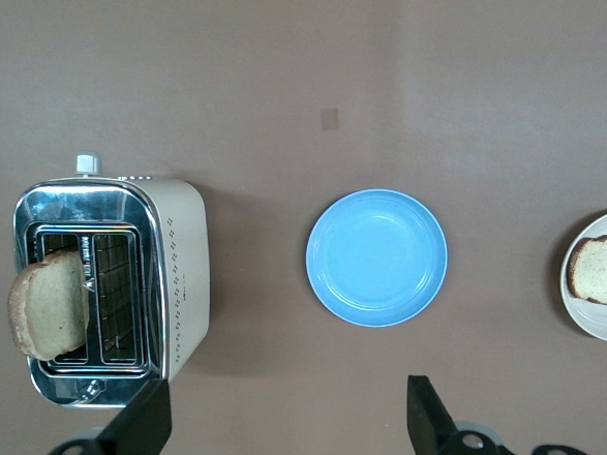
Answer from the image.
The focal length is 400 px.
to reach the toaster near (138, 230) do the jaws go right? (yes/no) No
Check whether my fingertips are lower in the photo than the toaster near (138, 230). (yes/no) Yes
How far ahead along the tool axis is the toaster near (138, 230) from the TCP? 24.0 cm
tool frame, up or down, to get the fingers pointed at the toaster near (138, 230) Up
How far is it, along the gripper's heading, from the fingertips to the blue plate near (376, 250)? 41.6 cm
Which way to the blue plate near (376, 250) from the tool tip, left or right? Right
